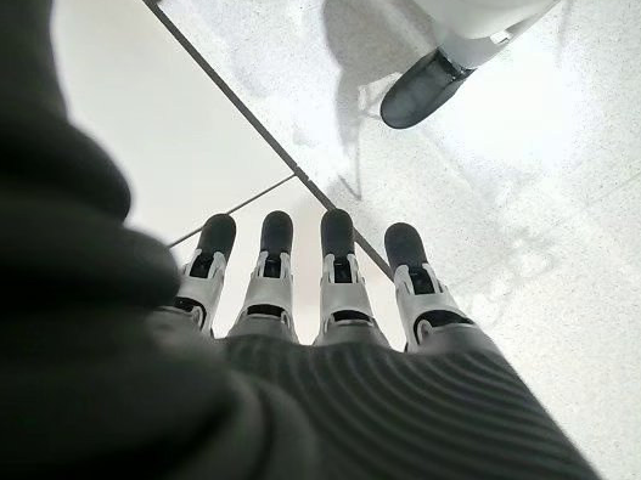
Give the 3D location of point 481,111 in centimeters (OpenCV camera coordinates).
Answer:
(22.2, -18.1, 53.0)

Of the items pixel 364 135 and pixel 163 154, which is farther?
pixel 364 135

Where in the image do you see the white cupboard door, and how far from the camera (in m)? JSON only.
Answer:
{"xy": [151, 129], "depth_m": 0.351}

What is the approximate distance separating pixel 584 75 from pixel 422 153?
0.20 meters

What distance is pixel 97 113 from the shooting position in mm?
309

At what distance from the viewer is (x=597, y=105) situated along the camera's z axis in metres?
0.48

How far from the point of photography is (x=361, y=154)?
582 mm

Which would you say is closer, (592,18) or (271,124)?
(592,18)

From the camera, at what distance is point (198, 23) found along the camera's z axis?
0.58 metres

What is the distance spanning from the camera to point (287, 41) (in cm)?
56.6

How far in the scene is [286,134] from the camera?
593 mm

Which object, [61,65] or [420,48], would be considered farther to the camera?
[420,48]

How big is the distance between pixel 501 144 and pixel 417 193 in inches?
5.02

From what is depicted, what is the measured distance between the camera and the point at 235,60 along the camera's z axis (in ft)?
1.92

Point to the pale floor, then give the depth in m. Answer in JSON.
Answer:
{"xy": [552, 190], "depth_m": 0.537}

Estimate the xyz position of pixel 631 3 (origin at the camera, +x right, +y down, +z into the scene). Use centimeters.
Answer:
(35.4, -27.1, 43.6)

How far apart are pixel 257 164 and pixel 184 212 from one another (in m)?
0.17

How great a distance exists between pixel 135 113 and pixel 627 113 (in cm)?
57.1

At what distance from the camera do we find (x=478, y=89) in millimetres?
523
